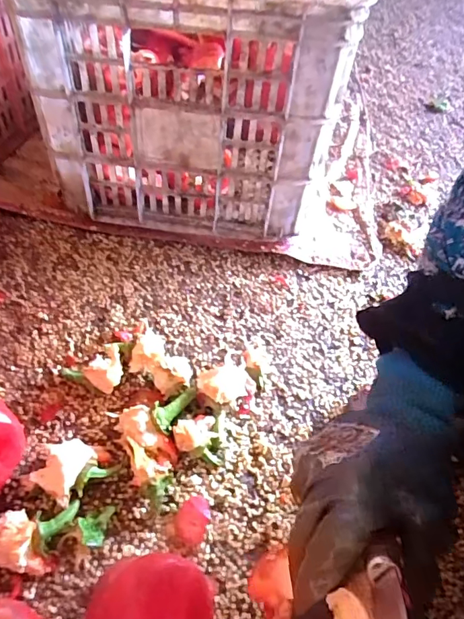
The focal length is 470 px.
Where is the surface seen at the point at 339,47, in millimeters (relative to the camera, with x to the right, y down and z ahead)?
(98, -241, 433)

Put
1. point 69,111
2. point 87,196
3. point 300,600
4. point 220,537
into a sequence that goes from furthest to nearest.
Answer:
point 87,196
point 69,111
point 220,537
point 300,600

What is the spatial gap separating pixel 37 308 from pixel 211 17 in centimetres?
36.2

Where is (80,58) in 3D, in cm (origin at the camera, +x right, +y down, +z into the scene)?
(-15.1, -24.9, 45.4)

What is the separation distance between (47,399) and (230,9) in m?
0.413

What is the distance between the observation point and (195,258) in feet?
2.049

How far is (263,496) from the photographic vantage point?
1.491 feet

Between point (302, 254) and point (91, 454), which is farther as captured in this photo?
point (302, 254)

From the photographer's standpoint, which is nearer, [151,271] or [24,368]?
[24,368]

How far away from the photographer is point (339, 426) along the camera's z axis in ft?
1.002

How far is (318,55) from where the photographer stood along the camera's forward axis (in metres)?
0.438

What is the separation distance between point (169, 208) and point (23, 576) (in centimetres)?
43.1

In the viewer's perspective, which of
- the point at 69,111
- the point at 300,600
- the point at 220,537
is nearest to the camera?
the point at 300,600

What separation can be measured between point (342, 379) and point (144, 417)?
22.6 cm

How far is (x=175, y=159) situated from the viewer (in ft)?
1.772

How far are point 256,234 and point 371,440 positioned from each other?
0.382 m

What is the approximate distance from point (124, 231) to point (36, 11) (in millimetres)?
268

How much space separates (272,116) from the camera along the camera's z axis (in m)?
0.483

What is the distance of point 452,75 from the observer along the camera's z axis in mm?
1013

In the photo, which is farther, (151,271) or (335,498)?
(151,271)

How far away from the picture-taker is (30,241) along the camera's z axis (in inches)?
23.96

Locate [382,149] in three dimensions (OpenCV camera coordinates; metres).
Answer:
(0.254, -0.273, 0.810)

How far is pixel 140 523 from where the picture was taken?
427 millimetres
